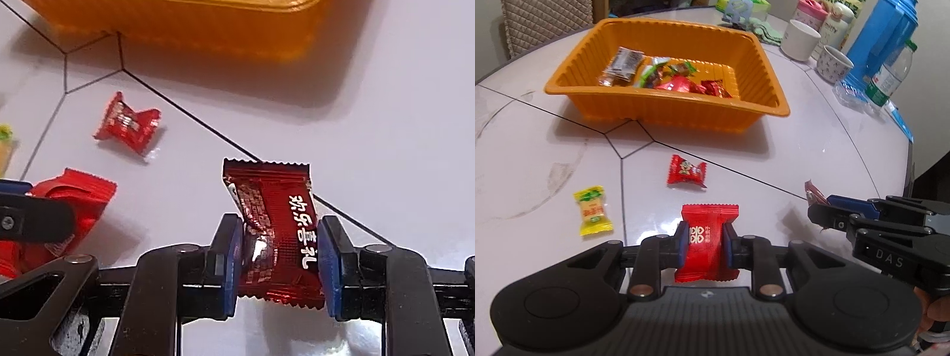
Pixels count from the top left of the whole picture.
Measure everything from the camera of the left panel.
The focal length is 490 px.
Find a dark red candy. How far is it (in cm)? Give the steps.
Position in the image: (279, 236)
Edge pixels: (266, 162), (285, 304)
Apparent span = √((285 - 266)² + (304 - 162)²) = 143 px
True span ≈ 4.4 cm
Depth = focal length × true span / apparent span = 490 × 4.4 / 143 = 15.1 cm
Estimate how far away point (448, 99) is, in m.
0.250
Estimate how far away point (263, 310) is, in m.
0.199
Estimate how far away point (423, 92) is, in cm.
25.6
